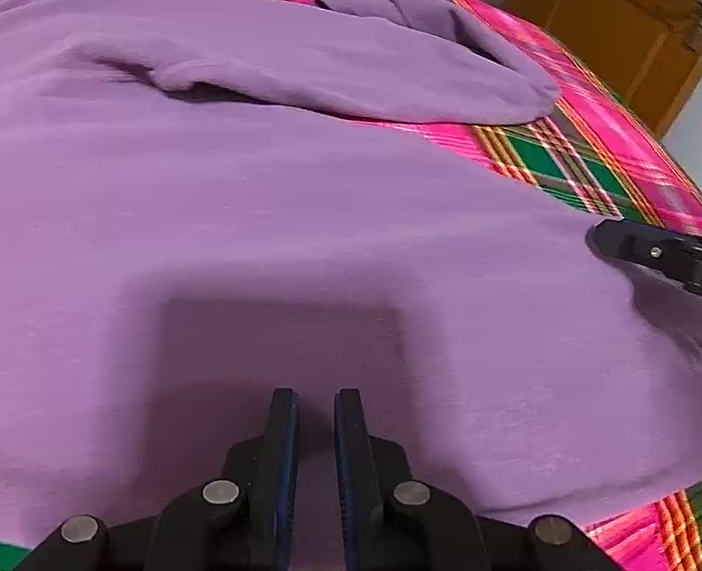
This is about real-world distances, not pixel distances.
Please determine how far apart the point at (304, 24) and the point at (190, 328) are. 265 millimetres
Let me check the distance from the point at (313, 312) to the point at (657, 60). 1114 millimetres
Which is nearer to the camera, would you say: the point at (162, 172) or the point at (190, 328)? the point at (190, 328)
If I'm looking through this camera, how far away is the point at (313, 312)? 153 millimetres
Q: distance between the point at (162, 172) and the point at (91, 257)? 50 millimetres
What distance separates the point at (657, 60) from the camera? 801 millimetres
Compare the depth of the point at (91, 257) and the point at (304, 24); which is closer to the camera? the point at (91, 257)
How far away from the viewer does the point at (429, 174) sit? 219 millimetres
